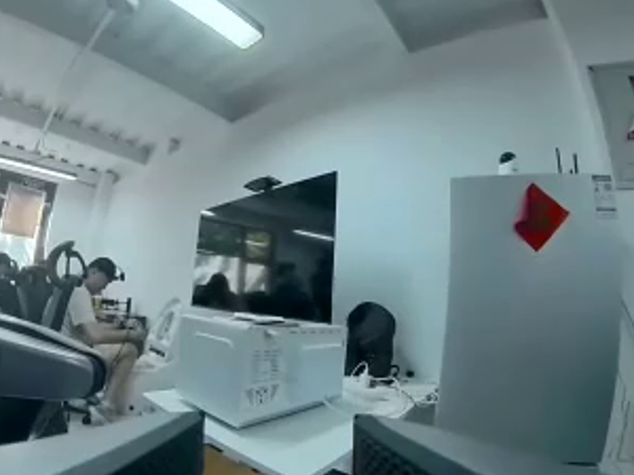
Q: I need the length of the white appliance seen at (246, 368). Answer in inches.
A: 19.7 inches.
